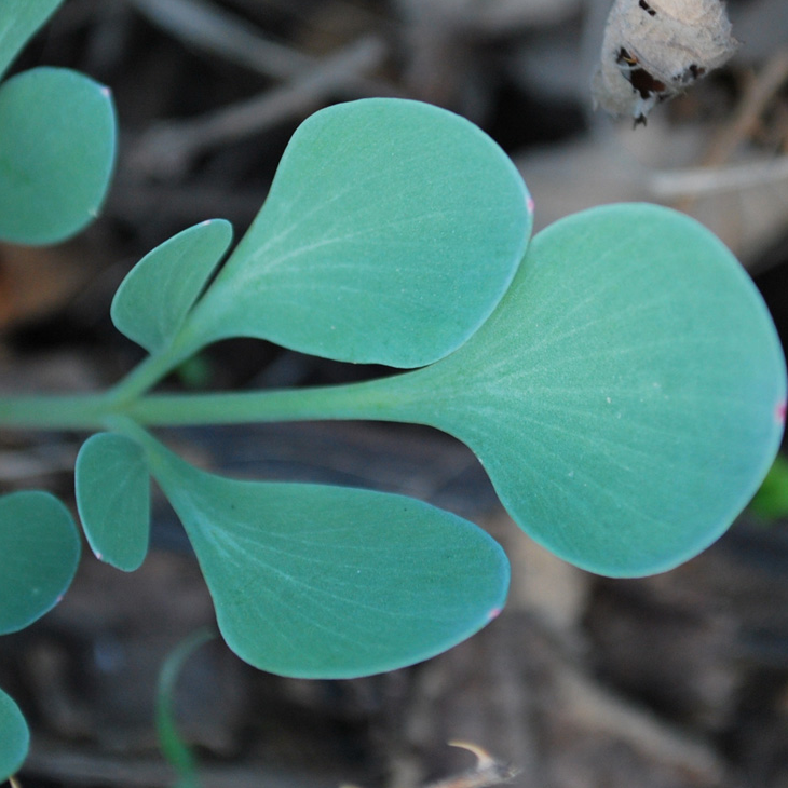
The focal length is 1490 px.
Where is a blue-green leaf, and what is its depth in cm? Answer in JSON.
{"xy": [616, 391], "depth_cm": 8.6}
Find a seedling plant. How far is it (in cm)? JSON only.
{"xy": [323, 268], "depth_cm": 9.5}
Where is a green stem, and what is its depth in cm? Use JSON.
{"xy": [58, 404], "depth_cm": 10.8}
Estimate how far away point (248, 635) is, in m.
0.089
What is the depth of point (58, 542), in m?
0.093
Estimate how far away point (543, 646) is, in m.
0.136
